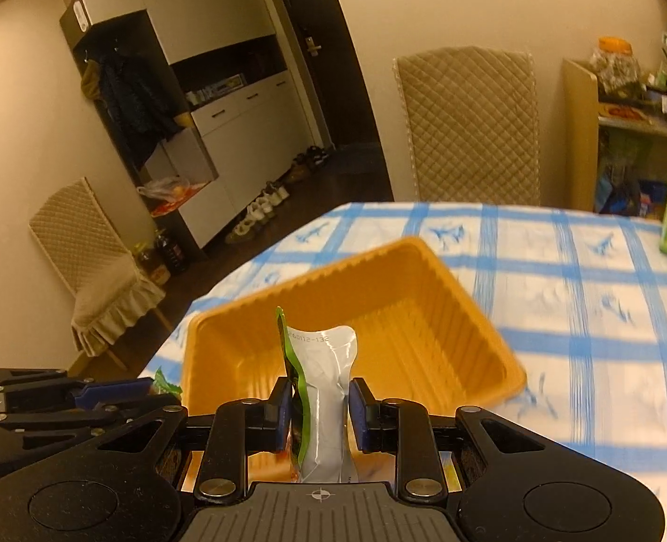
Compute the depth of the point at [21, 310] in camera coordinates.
Maybe 1339 millimetres.
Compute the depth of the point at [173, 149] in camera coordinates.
Maybe 2075 millimetres.
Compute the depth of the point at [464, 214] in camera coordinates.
Maybe 498 millimetres.
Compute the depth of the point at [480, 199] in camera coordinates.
Maybe 1074 millimetres.
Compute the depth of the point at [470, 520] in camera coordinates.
Maybe 44 millimetres.
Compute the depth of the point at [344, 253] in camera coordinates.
Maybe 501 millimetres.
